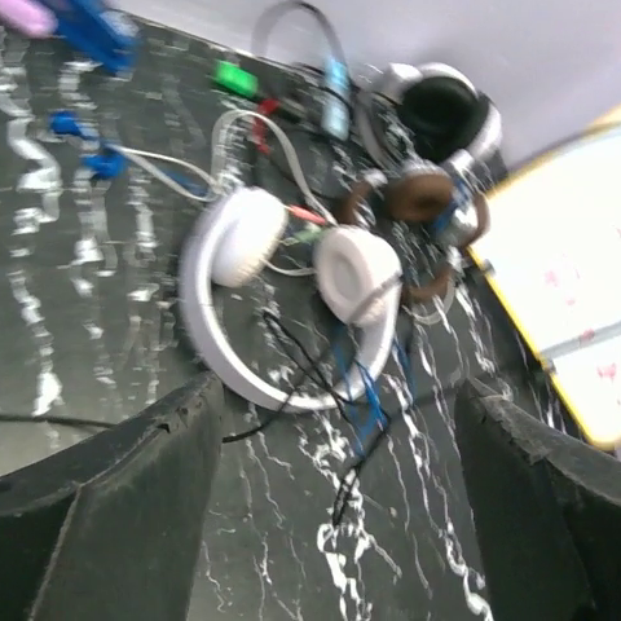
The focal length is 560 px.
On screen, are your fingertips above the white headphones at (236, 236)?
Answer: No
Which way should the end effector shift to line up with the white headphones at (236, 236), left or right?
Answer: Left
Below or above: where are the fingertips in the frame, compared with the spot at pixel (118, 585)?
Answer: Above
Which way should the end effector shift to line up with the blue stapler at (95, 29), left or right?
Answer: Left
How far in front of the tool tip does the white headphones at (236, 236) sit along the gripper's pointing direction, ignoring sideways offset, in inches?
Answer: 9.1 inches
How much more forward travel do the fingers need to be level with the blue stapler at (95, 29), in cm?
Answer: 39.3 centimetres
